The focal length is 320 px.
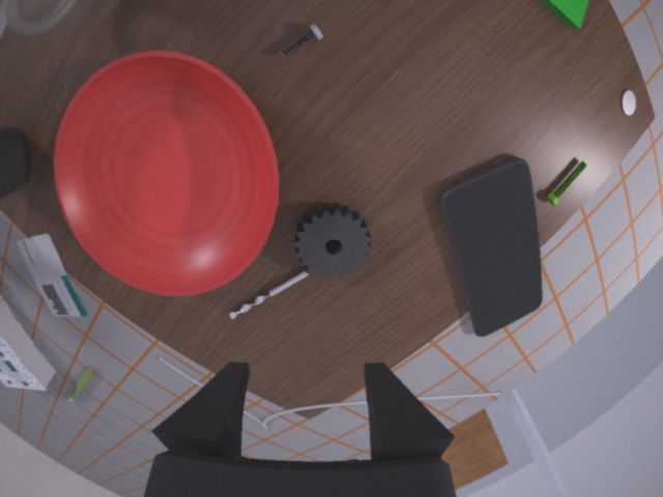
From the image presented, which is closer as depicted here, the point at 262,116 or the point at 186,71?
the point at 186,71

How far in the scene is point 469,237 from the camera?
20.9cm

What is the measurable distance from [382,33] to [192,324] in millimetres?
250

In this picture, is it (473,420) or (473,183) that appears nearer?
(473,183)

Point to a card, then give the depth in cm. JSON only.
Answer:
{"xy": [51, 275], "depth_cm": 21.0}

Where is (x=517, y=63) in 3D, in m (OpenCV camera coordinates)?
(0.120, -0.120, 0.159)

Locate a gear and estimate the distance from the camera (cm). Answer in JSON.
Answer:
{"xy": [327, 230], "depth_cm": 19.4}

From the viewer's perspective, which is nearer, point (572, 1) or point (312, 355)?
point (572, 1)

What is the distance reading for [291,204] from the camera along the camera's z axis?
0.652 feet

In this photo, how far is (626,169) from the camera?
19.6cm

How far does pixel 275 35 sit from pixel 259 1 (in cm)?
2.4

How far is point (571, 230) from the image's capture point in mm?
222

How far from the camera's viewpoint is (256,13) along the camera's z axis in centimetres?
14.1

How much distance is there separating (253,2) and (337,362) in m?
0.277

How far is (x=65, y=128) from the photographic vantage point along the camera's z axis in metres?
0.133

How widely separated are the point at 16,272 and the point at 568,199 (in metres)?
0.506

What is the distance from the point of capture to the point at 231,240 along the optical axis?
7.50 inches

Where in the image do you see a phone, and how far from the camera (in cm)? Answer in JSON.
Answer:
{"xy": [495, 243], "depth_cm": 21.3}

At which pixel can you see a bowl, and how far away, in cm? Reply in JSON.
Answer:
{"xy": [167, 173], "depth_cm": 17.8}

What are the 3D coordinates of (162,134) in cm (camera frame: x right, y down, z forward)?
(-10.2, -6.9, 16.6)

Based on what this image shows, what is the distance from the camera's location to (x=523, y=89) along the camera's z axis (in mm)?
167

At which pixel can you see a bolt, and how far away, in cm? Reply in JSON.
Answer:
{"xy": [305, 38], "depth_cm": 14.6}
